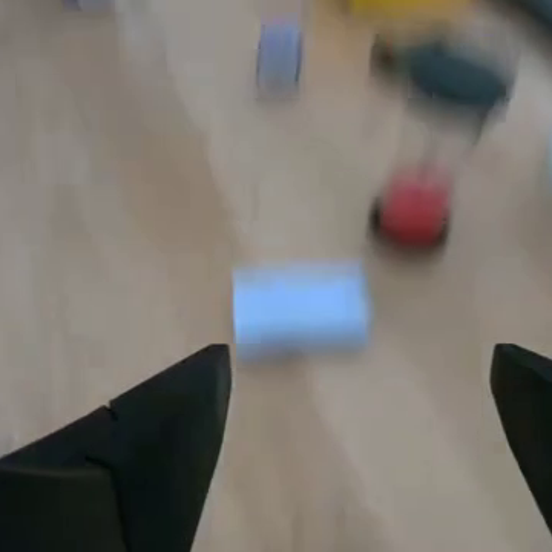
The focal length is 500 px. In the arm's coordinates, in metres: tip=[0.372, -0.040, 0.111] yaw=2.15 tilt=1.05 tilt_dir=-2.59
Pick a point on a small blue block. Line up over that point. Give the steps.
Small blue block: at (301, 301)
Where the gripper would land: (324, 506)
Gap right in the picture ~ -0.011 m
Gap up in the picture ~ 0.084 m
Picture right, in the arm's axes = (cos(yaw), sin(yaw)) = (cos(2.15), sin(2.15)) = (-0.547, 0.837)
Picture up, in the arm's axes = (-sin(yaw), cos(yaw)) = (-0.837, -0.547)
Move = gap right * picture right + gap up * picture up = -0.011 * (-0.547, 0.837) + 0.084 * (-0.837, -0.547) = (-0.064, -0.055) m
New position = tip + move = (0.372, -0.040) + (-0.064, -0.055) = (0.308, -0.095) m
Length of the move = sqrt((-0.064)**2 + (-0.055)**2) = 0.084 m
Lined up before the move (within 0.02 m)? 0.084 >= 0.02, so no
